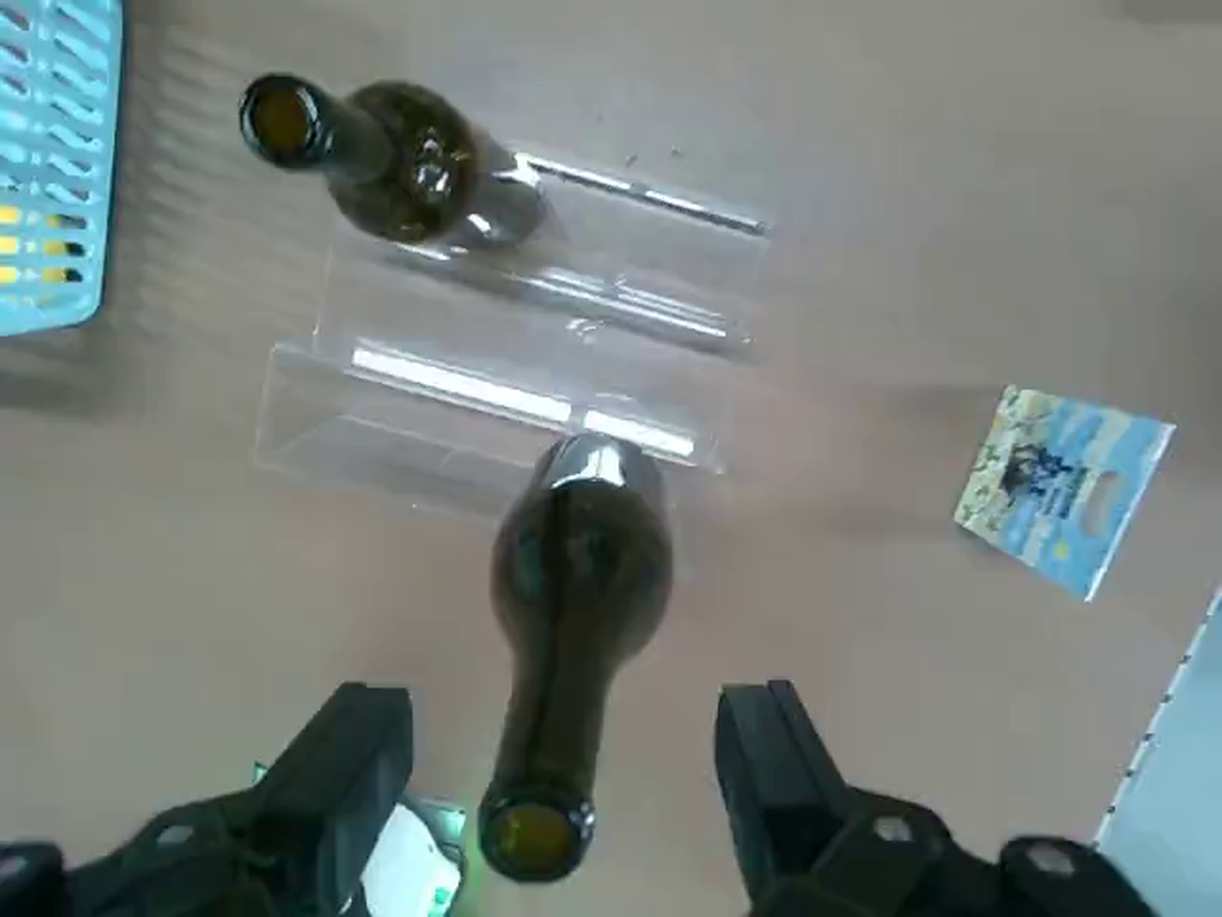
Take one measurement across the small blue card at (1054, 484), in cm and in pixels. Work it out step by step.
Physical size ~ 12.0 cm
Edges: (1018, 560), (1093, 403)
Size in pixels = sqrt((1093 - 1018)**2 + (560 - 403)**2) = 174 px
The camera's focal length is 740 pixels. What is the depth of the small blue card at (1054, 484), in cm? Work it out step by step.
Distance from the camera = focal length * physical size / size in pixels = 740 * 12.0 / 174 = 51.0 cm
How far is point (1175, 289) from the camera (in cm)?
57.0
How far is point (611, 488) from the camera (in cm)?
33.9
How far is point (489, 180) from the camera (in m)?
0.383
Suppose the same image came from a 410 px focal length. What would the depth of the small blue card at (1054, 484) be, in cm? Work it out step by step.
Distance from the camera = focal length * physical size / size in pixels = 410 * 12.0 / 174 = 28.3 cm
